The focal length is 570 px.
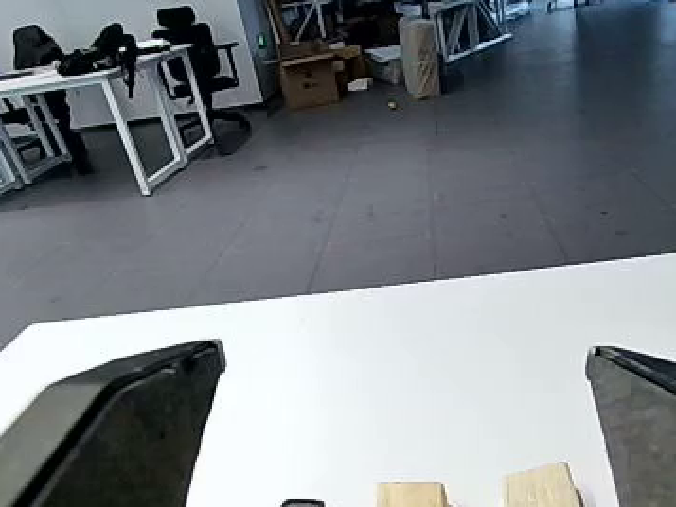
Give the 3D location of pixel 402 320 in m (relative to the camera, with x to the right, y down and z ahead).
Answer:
(0.054, 0.056, 0.475)

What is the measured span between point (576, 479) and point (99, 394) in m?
0.287

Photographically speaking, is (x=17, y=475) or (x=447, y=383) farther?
(x=447, y=383)

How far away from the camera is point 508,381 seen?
0.376 meters

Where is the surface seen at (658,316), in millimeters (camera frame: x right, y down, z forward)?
(242, 46, 404)

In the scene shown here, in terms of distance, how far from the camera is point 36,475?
0.195ft

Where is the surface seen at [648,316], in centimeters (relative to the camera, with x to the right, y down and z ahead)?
(23.6, 4.7, 40.6)

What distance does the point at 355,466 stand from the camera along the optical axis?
1.101 feet

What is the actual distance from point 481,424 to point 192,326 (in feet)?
0.988

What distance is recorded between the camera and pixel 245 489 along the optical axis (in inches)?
13.40

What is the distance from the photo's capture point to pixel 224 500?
33.6 centimetres

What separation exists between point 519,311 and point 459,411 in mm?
127

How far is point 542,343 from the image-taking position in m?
0.405

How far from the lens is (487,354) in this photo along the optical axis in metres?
0.408

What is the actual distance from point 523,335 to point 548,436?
0.109 metres

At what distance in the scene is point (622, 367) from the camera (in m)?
0.080

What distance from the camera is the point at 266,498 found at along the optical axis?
330mm

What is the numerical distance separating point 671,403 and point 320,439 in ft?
1.051
